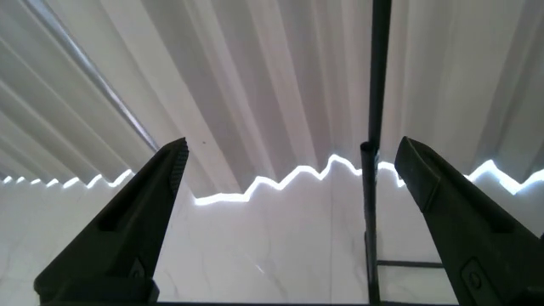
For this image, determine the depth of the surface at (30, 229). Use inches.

61.1 in

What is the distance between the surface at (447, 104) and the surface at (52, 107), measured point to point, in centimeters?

173.6 cm

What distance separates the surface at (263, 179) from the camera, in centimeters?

139.6 cm

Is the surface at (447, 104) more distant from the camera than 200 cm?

no

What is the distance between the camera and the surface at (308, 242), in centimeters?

115.9 cm

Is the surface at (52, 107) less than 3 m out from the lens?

yes

